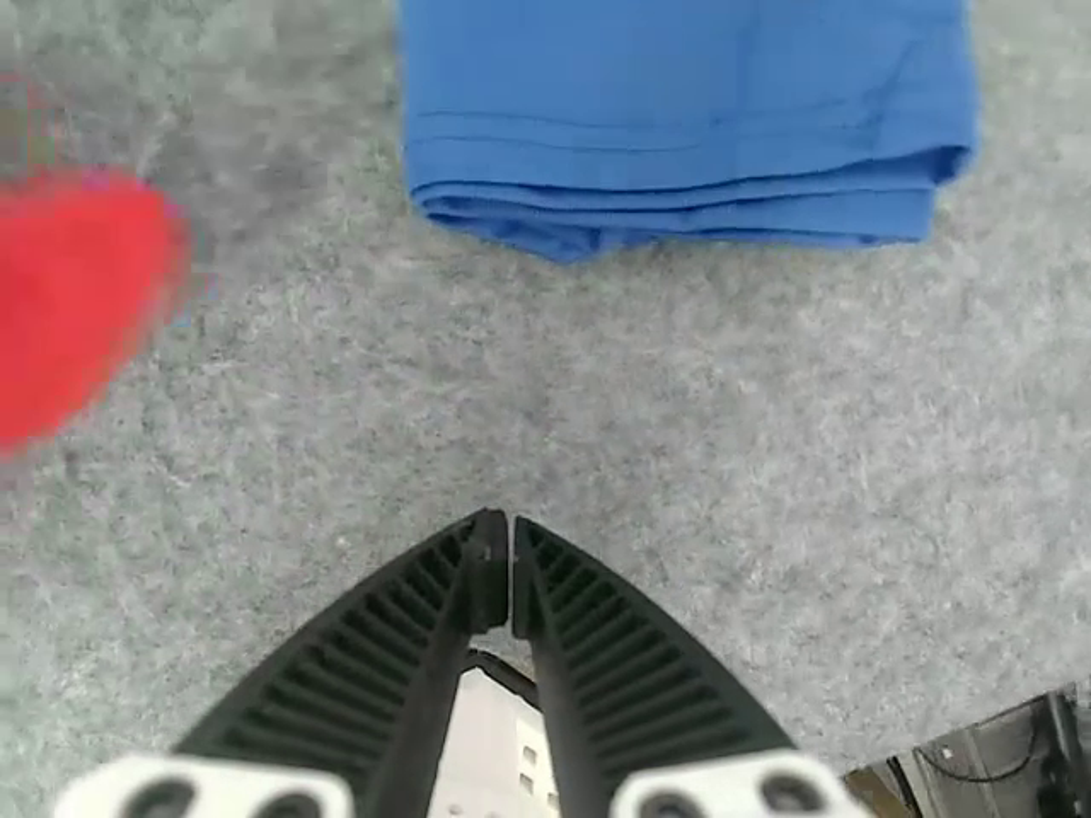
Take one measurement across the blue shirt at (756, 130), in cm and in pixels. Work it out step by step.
Real size ~ 13.6 cm
Edge pixels: (403, 130), (977, 130)
Size in the image = 977 - 403 = 574 px
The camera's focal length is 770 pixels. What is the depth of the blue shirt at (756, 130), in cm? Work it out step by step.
Depth = focal length * real size / size in the image = 770 * 13.6 / 574 = 18.2 cm
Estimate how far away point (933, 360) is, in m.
0.234
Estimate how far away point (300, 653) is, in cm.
9.3
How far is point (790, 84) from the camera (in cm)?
18.6
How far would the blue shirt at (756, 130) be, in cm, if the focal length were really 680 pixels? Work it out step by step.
Depth = focal length * real size / size in the image = 680 * 13.6 / 574 = 16.1 cm
